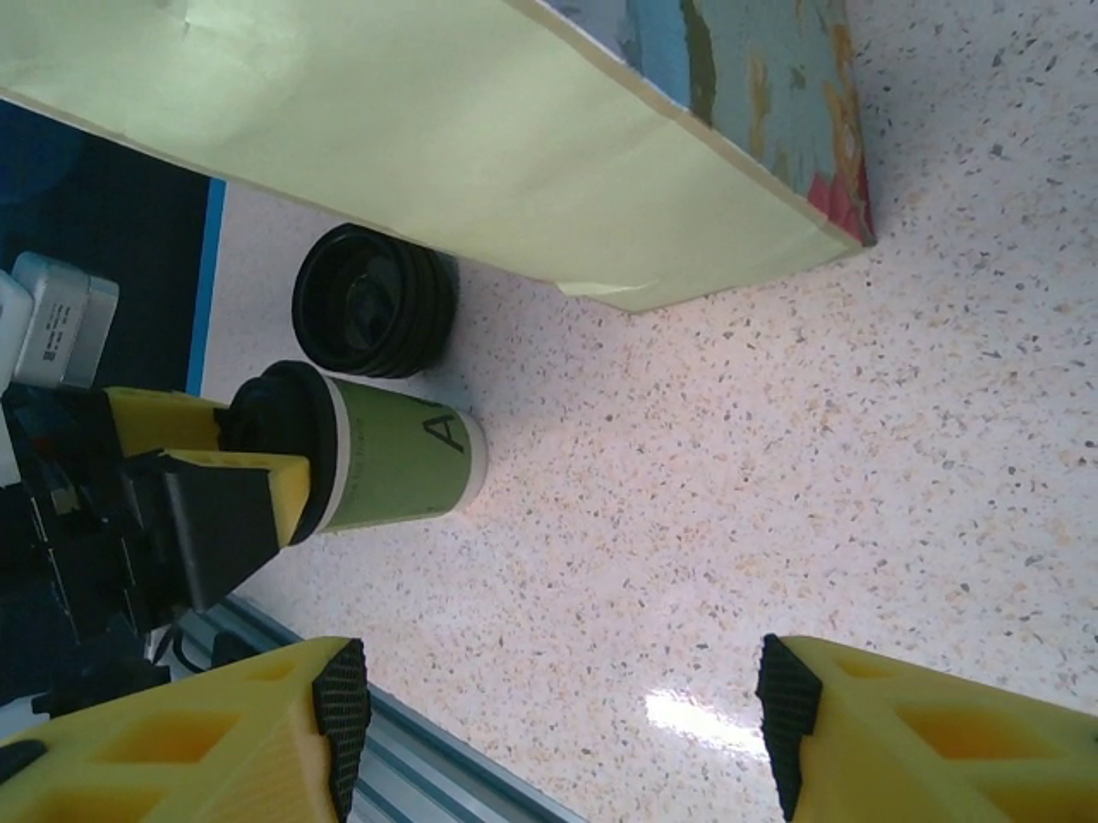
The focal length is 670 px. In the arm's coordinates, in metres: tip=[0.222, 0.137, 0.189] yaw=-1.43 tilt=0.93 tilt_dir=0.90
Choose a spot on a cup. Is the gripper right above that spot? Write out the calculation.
Cup: at (392, 460)
Spot straight below the gripper: (929, 582)
Offset right in the picture ≈ -0.217 m
Offset up in the picture ≈ 0.054 m
Picture right, in the arm's axes = (cos(yaw), sin(yaw)) = (cos(-1.43), sin(-1.43)) = (0.140, -0.990)
Picture up, in the arm's axes = (-sin(yaw), cos(yaw)) = (0.990, 0.140)
Move = offset right × picture right + offset up × picture up = -0.217 × (0.140, -0.990) + 0.054 × (0.990, 0.140) = (0.023, 0.222) m
Goal = tip + move = (0.222, 0.137) + (0.023, 0.222) = (0.245, 0.359) m
Length of the move = √(0.023² + 0.222²) = 0.223 m
Lined up (within 0.02 m)? 0.223 ≥ 0.02, so no
